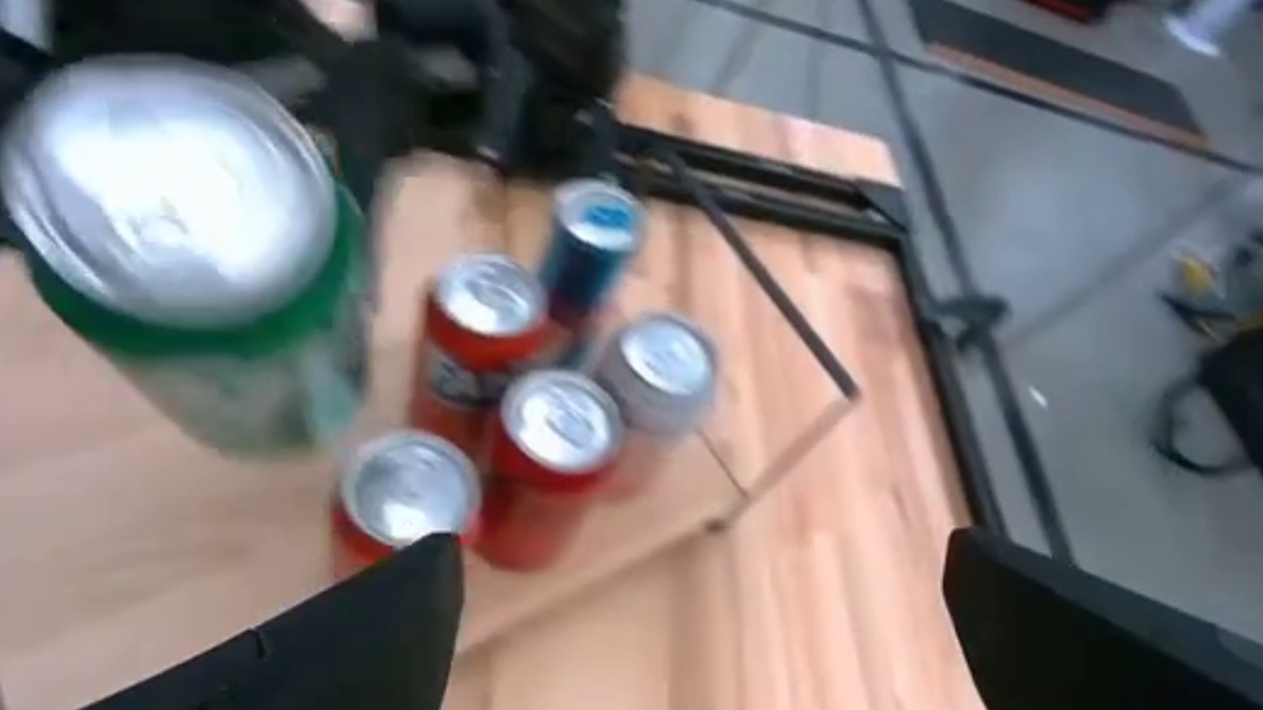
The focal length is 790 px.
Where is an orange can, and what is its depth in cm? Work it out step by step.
Position in the image: (556, 444)
Endpoints: (490, 456), (599, 488)
Apparent size = √((599 − 490)² + (488 − 456)²) = 114 px
True size ≈ 5.4 cm
Depth = focal length × true size / apparent size = 790 × 5.4 / 114 = 37.4 cm
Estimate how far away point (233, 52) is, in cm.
24.1
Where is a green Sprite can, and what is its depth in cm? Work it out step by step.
Position in the image: (190, 221)
Endpoints: (100, 350), (311, 139)
Apparent size = √((311 − 100)² + (350 − 139)²) = 298 px
True size ≈ 6.0 cm
Depth = focal length × true size / apparent size = 790 × 6.0 / 298 = 15.9 cm
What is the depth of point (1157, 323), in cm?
250.8
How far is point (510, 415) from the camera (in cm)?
36.3
